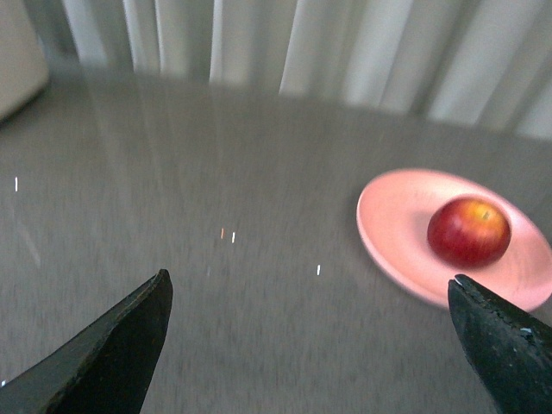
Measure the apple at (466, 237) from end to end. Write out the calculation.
Actual size ≈ 7.7 cm
Opposite edges: (453, 265), (485, 200)
Apparent size = sqrt((485 - 453)^2 + (265 - 200)^2) = 72 px
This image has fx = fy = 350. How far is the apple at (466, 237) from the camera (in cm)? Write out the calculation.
Depth = focal length * actual size / apparent size = 350 * 7.7 / 72 = 37.4 cm
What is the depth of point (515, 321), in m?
0.077
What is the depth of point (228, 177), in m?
0.487
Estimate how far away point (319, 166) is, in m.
0.528
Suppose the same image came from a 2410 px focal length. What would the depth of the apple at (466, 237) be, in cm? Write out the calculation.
Depth = focal length * actual size / apparent size = 2410 * 7.7 / 72 = 257.7 cm
